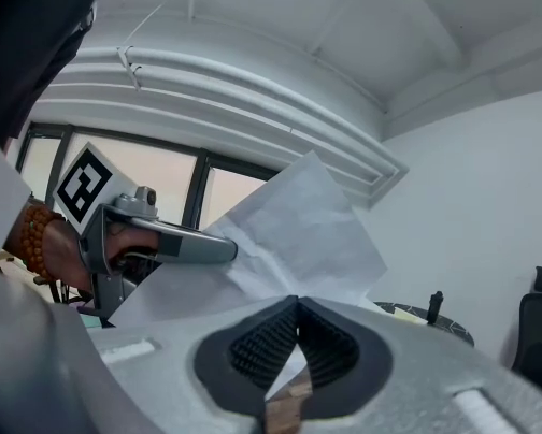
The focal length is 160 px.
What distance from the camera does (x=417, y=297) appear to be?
41.69 inches

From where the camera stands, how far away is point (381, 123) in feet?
5.856

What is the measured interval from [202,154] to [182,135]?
10.09 inches

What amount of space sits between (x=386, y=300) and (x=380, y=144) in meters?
1.603

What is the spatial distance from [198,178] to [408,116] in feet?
8.323

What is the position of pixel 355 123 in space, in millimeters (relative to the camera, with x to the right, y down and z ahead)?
(988, -1153, 1643)

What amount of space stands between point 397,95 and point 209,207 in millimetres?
2862

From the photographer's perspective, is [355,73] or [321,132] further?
[355,73]

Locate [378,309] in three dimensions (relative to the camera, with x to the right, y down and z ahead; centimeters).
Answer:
(76.3, 68.6, 93.0)

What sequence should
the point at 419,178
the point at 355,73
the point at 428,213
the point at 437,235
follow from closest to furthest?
the point at 437,235
the point at 428,213
the point at 419,178
the point at 355,73

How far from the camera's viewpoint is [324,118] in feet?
3.469

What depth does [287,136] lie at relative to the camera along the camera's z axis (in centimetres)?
142.3

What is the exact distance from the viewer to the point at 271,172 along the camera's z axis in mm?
1703

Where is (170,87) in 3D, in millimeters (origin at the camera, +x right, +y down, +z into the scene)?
(-802, -985, 980)

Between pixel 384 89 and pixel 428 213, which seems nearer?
pixel 428 213

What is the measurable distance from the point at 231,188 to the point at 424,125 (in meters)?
2.269

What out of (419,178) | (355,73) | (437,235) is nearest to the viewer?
(437,235)

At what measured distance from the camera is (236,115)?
1270 mm

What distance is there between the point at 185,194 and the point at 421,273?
2.344m

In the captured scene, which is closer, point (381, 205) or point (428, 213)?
point (428, 213)

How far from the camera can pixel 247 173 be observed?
163.9 centimetres

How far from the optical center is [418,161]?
124.9cm

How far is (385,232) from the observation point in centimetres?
155.7
